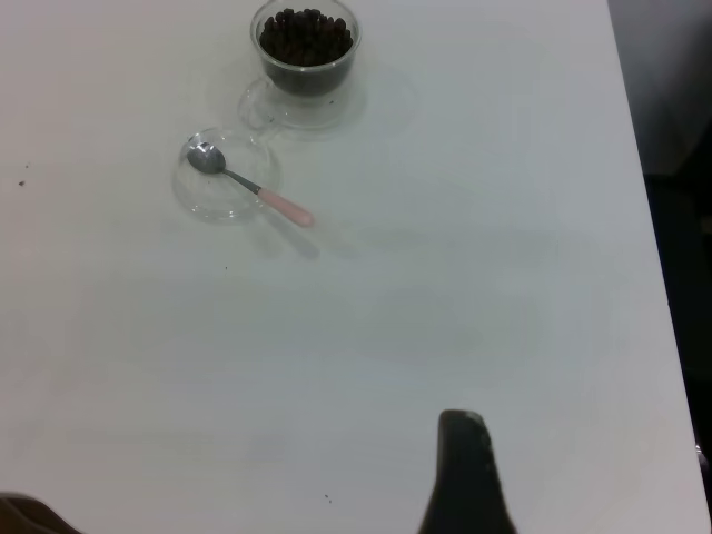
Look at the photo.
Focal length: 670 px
Q: So how far away from us is the pink spoon at pixel x=250, y=187 in this picture?
A: 54.0 centimetres.
Q: If you measured from the camera, would the cup lid at pixel x=216, y=201 or the point at x=204, y=424 be closer?
A: The point at x=204, y=424.
Q: Tell me if the point at x=181, y=38 is beyond 30 centimetres from the camera. Reply YES or NO.
A: YES.
Q: Tell me the distance between the cup lid at pixel x=216, y=201 and the pink spoon at pixel x=250, y=187.
A: 3.0 centimetres.
Q: How far apart are the point at x=303, y=362 and the point at x=204, y=424 in real space, point to point?
A: 7.8 centimetres.
Q: Which is nearer to us in this shot, the point at x=652, y=96 or the point at x=170, y=404?
A: The point at x=170, y=404.
Q: The point at x=261, y=471 closer than 90 centimetres to the lens? Reply YES or NO.
A: YES.
Q: What's the straight distance from the point at x=261, y=471 over to the point at x=576, y=418?
A: 21.4 centimetres.
